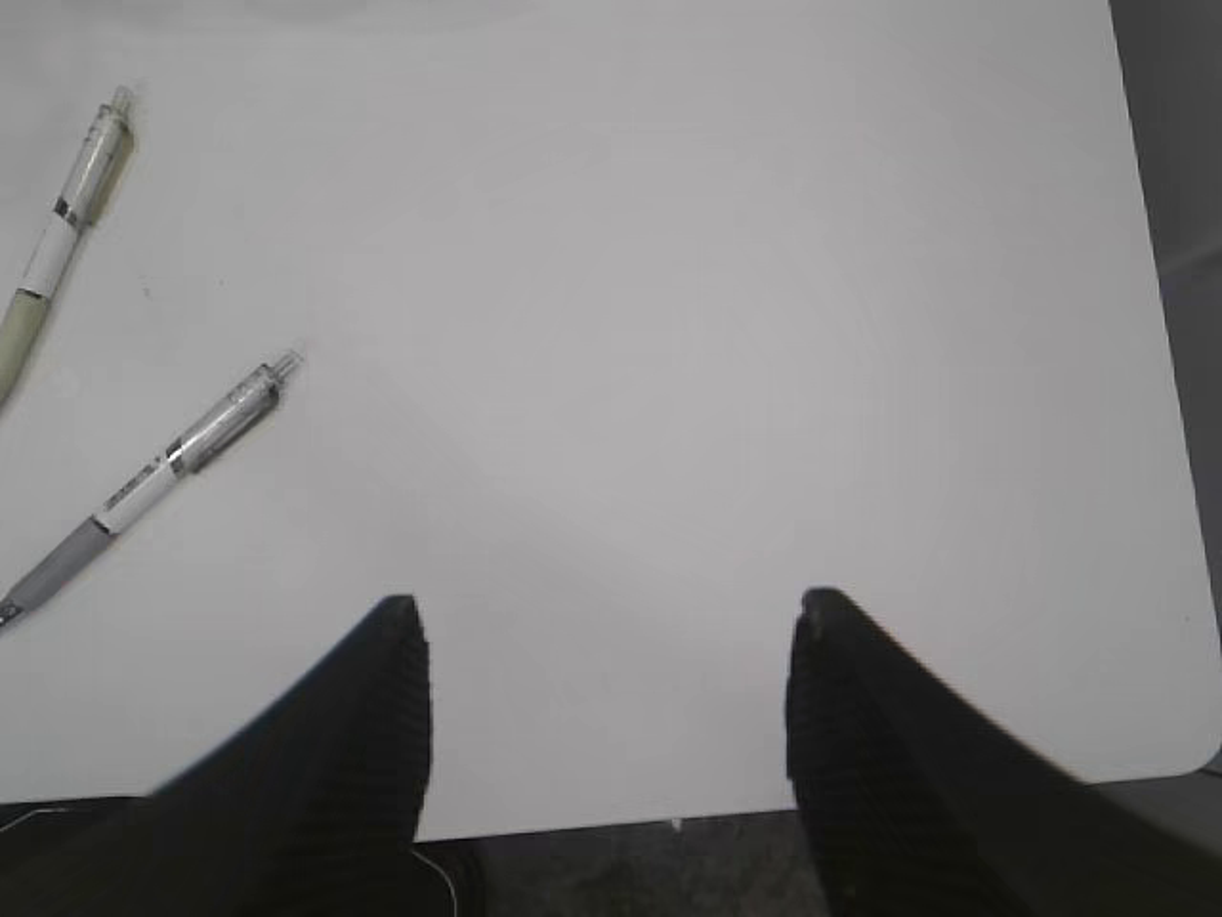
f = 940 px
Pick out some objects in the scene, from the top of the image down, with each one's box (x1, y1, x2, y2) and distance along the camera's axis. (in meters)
1. retractable pen: [0, 86, 132, 405], 0.378 m
2. retractable pen: [0, 352, 302, 629], 0.371 m

